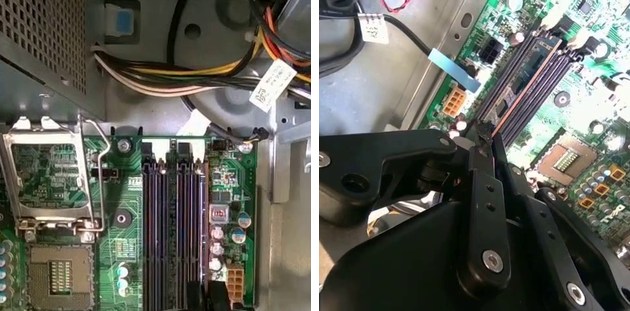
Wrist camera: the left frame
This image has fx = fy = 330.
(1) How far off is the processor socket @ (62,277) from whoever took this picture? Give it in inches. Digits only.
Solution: 8.0
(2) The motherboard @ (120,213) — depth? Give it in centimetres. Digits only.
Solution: 20.1
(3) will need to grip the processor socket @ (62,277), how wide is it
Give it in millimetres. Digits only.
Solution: 39
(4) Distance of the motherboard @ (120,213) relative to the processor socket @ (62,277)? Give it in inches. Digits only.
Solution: 2.1
